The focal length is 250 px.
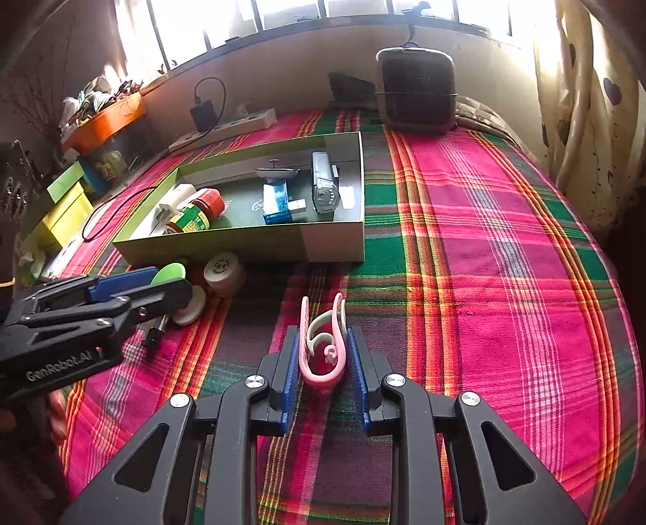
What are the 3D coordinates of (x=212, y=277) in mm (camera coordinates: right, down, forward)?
(-72, 4, 153)

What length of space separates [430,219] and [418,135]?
0.20 meters

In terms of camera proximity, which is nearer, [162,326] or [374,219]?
[162,326]

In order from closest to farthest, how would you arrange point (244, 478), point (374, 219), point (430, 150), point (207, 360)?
point (244, 478), point (207, 360), point (374, 219), point (430, 150)

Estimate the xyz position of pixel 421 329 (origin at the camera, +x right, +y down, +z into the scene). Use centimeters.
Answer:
(5.5, 3.2, 12.7)

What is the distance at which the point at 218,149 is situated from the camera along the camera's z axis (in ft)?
1.28

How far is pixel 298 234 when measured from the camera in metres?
0.15

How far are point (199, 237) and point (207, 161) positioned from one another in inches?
6.46

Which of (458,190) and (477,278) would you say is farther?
(458,190)

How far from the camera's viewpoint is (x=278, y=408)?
0.235 feet

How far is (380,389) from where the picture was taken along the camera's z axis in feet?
0.24

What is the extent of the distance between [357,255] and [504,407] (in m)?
0.13

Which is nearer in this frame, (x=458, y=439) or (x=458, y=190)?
(x=458, y=439)

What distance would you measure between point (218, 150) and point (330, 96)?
0.881 ft

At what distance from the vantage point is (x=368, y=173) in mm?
239

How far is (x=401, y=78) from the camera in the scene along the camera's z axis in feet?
0.82

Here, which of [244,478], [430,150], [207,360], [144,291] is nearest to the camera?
[244,478]

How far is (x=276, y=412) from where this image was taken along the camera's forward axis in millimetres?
70

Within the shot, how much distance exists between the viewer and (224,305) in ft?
0.53

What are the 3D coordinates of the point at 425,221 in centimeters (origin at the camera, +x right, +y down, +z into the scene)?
(8.2, -3.9, 18.1)

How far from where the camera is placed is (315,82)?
423mm

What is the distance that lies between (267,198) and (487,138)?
0.36 m

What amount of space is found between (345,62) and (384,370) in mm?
553
